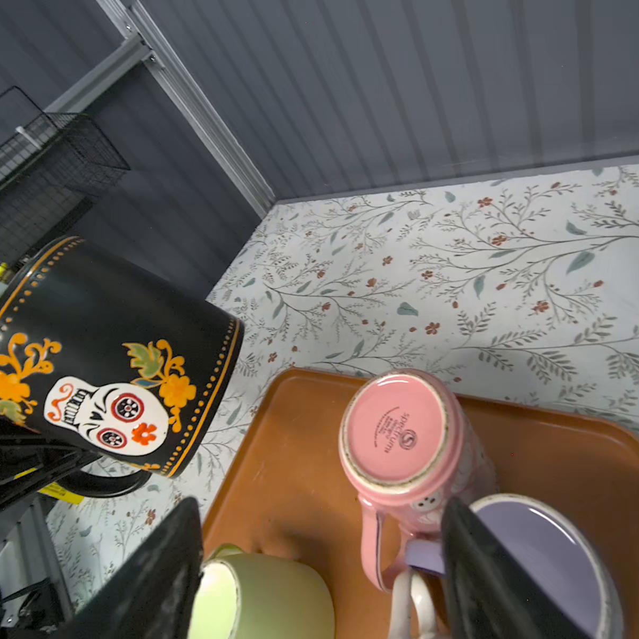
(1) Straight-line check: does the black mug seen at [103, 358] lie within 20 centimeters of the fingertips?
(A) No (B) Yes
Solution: B
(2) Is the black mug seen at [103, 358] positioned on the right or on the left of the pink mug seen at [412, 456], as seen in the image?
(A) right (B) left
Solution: B
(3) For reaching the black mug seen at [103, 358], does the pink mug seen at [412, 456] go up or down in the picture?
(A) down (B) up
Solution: B
